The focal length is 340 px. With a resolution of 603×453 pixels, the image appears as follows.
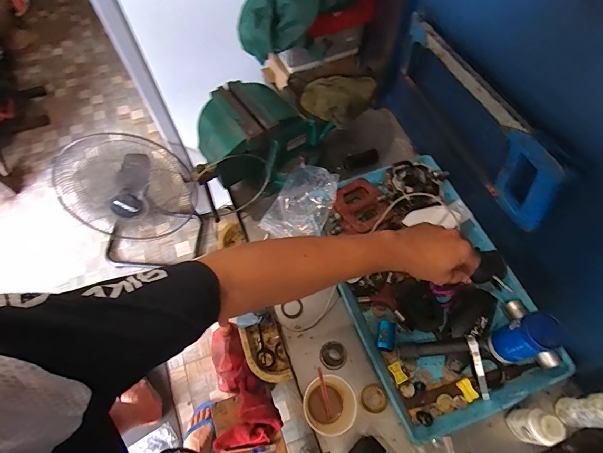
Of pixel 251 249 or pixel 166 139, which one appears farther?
pixel 166 139

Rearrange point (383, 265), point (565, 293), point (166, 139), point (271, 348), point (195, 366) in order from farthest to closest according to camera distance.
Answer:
point (195, 366)
point (166, 139)
point (271, 348)
point (565, 293)
point (383, 265)

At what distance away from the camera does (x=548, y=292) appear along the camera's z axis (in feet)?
1.852

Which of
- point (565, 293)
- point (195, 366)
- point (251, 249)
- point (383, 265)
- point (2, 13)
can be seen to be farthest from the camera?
point (2, 13)

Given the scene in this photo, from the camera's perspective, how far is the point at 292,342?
0.575 metres

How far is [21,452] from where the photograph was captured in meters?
0.188

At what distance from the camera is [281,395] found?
4.209 ft

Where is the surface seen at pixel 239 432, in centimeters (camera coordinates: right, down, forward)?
(-18.8, 61.9, 102.8)

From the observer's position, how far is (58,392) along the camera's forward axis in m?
0.216

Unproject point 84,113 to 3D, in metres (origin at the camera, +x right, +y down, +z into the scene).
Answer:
(-1.194, -0.621, 1.871)

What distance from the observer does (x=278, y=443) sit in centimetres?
104.3

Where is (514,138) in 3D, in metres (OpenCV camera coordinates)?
(0.296, -0.123, 0.473)

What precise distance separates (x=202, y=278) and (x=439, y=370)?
42.7cm

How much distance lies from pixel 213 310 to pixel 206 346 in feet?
3.792

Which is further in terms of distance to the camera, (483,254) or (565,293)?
(483,254)

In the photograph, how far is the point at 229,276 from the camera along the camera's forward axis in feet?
1.190

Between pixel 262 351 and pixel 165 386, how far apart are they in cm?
83.5

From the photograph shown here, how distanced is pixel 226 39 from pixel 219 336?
93.5 centimetres

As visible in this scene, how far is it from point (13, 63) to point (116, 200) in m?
1.653

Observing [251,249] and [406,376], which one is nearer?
[251,249]

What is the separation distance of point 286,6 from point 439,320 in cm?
69.2

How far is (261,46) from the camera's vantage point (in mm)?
786

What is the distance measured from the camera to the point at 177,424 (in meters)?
1.217
